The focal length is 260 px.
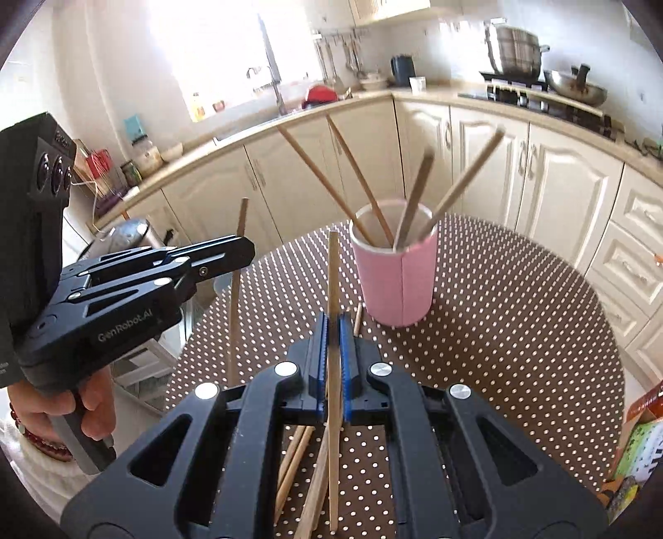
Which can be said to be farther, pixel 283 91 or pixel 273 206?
pixel 283 91

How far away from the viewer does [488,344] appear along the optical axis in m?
0.222

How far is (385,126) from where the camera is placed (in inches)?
51.77

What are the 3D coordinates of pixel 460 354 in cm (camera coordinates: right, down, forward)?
(13.0, 9.9, 22.2)

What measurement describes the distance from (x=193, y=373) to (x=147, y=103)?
1.631m

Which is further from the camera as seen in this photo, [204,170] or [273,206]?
[273,206]

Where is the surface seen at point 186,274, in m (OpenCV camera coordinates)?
(-0.071, 0.009, 0.110)

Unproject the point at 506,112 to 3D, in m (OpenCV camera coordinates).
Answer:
(0.672, -0.557, 0.706)

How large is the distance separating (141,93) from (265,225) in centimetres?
120.0

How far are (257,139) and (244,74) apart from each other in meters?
0.817

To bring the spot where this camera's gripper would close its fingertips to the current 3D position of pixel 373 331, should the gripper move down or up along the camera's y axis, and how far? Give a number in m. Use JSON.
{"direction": "down", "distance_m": 0.046}

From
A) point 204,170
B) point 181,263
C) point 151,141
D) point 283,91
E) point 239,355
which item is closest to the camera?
point 181,263

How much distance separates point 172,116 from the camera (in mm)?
1186

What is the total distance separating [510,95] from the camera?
0.767 metres

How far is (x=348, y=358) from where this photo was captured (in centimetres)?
8.3

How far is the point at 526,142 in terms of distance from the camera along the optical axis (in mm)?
694

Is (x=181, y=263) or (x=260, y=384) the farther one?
(x=181, y=263)

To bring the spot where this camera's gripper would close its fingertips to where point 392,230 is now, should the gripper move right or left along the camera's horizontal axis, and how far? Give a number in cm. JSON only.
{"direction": "right", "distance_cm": 6.0}

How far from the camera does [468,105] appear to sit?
0.853 meters

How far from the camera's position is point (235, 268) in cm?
14.8

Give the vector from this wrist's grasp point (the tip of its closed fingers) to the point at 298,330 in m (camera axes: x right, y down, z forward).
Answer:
(-0.042, 0.052, 0.166)

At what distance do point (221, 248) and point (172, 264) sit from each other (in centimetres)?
3.6

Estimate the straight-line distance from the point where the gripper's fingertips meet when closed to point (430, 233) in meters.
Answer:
0.122

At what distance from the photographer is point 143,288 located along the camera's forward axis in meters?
0.081

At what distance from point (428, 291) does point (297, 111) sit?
1.390 metres

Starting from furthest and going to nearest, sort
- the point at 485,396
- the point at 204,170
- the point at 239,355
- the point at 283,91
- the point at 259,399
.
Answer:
the point at 283,91
the point at 204,170
the point at 239,355
the point at 485,396
the point at 259,399

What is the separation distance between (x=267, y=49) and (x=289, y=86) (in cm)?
34.4
